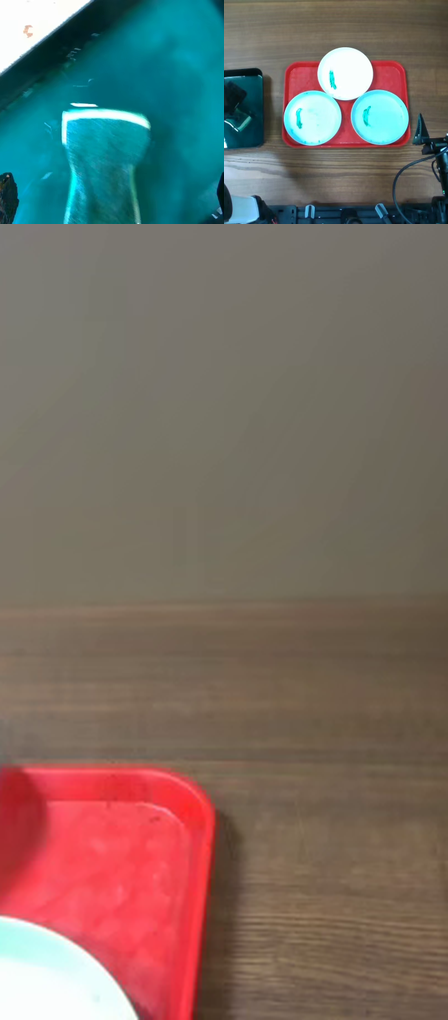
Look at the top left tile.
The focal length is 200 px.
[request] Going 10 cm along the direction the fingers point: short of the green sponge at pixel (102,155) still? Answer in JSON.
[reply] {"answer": false}
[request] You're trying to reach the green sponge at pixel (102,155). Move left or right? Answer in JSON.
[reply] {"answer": "left"}
